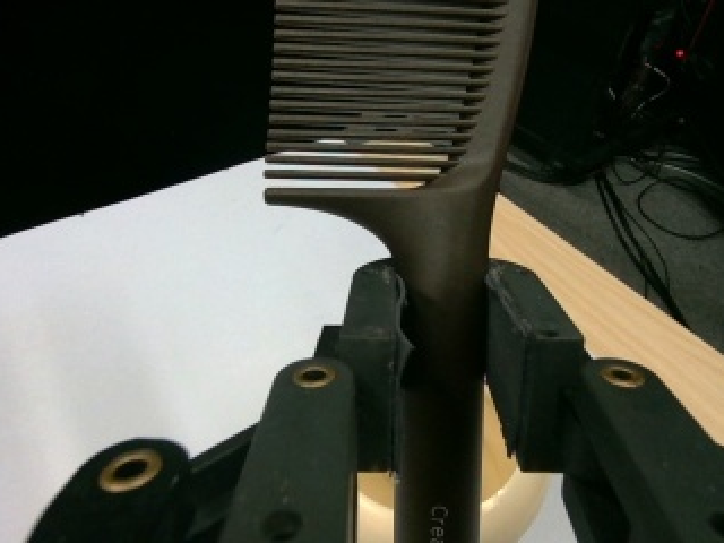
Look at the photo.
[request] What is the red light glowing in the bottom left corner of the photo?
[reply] The red light is at the top right, not the bottom left.
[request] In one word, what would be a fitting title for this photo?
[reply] Grip
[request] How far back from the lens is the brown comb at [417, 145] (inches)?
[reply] 3.8 inches
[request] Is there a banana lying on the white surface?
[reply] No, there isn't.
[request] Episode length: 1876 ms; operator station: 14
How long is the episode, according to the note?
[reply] 1876 ms
